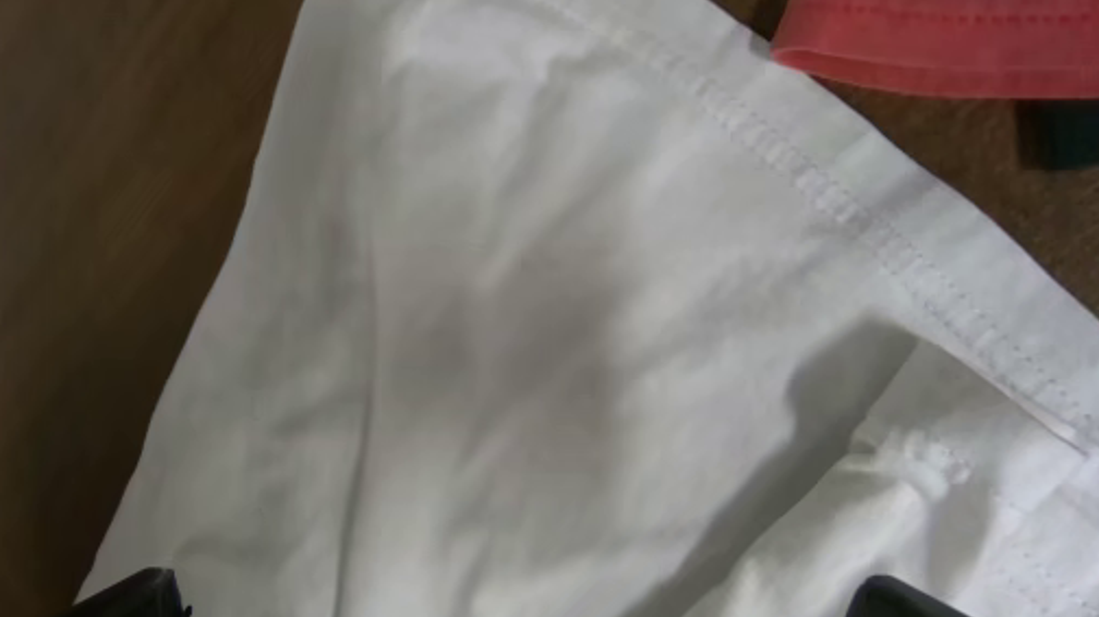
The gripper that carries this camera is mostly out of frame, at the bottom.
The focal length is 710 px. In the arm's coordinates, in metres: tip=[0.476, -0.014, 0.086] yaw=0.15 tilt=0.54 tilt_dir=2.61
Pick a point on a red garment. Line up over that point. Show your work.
Red garment: at (921, 27)
Where the gripper would land: (673, 457)
Error right in the image ≈ 0.050 m
Error up in the image ≈ 0.097 m
Image right, in the arm's axes = (cos(yaw), sin(yaw)) = (cos(0.15), sin(0.15)) = (0.989, 0.149)
Image up, in the arm's axes = (-sin(yaw), cos(yaw)) = (-0.149, 0.989)
Move = error right · image right + error up · image up = 0.050 · (0.989, 0.149) + 0.097 · (-0.149, 0.989) = (0.035, 0.103) m
Goal = tip + move = (0.476, -0.014) + (0.035, 0.103) = (0.511, 0.089) m
Distance to move = √(0.035² + 0.103²) = 0.109 m
Lined up already (within 0.02 m)? 0.109 ≥ 0.02, so no
